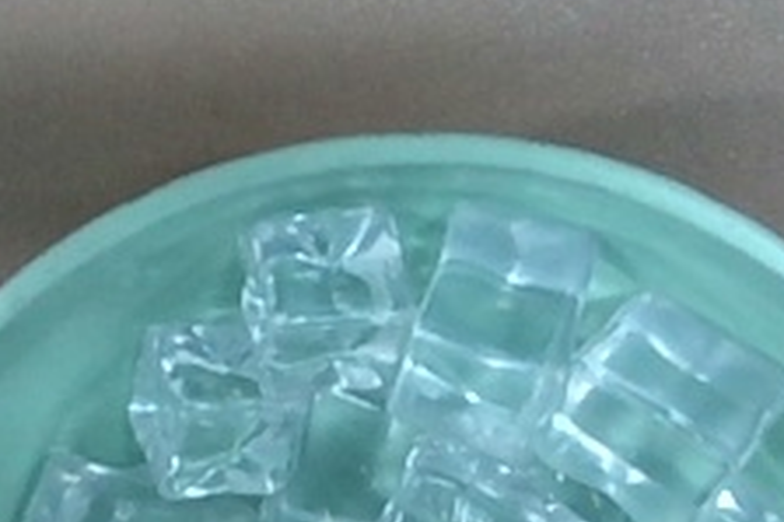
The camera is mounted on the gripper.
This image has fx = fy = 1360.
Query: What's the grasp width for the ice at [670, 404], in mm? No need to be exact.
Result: Roughly 24mm
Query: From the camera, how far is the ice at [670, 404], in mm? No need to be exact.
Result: Roughly 167mm
